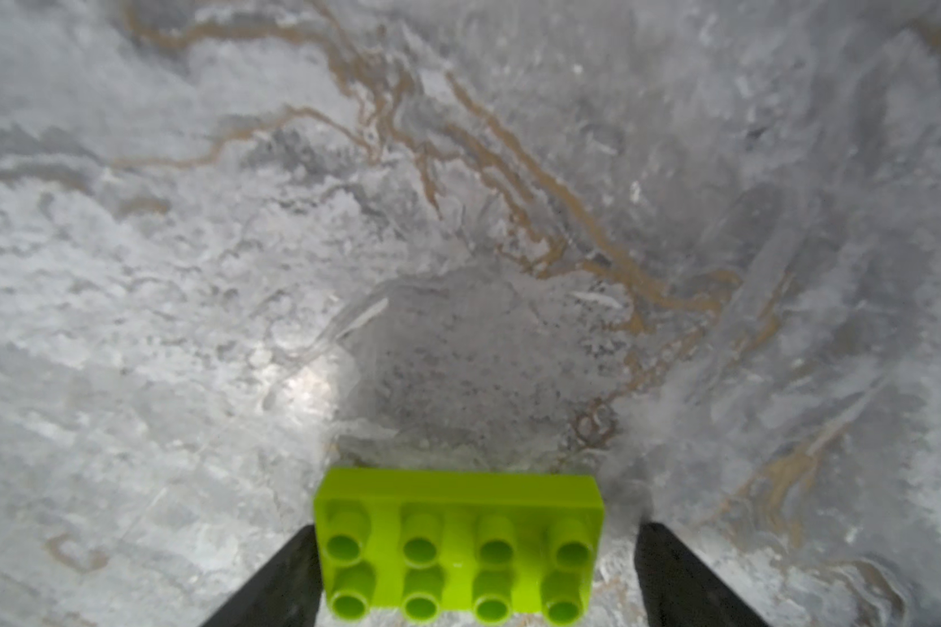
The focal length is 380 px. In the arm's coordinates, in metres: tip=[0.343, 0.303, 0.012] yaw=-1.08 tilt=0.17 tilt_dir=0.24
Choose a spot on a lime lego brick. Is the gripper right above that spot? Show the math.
Lime lego brick: at (459, 546)
Going straight down, the gripper lands at: (488, 548)
Error right in the picture ~ -0.007 m
Error up in the picture ~ 0.008 m
Picture right, in the arm's axes = (cos(yaw), sin(yaw)) = (cos(-1.08), sin(-1.08)) = (0.471, -0.882)
Picture up, in the arm's axes = (-sin(yaw), cos(yaw)) = (0.882, 0.471)
Move = error right * picture right + error up * picture up = -0.007 * (0.471, -0.882) + 0.008 * (0.882, 0.471) = (0.004, 0.010) m
New position = tip + move = (0.343, 0.303) + (0.004, 0.010) = (0.347, 0.313) m
Length of the move = sqrt(0.004**2 + 0.010**2) = 0.011 m
Lined up (within 0.02 m)? 0.011 < 0.02, so yes
